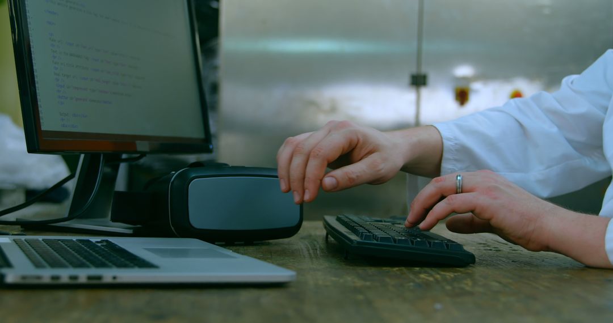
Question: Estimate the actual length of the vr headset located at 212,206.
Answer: It's 276 millimetres long.

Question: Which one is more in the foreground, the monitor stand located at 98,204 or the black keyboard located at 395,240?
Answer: The nearer one is the black keyboard.

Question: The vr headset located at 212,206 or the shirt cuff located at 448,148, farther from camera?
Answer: The shirt cuff lies farther out.

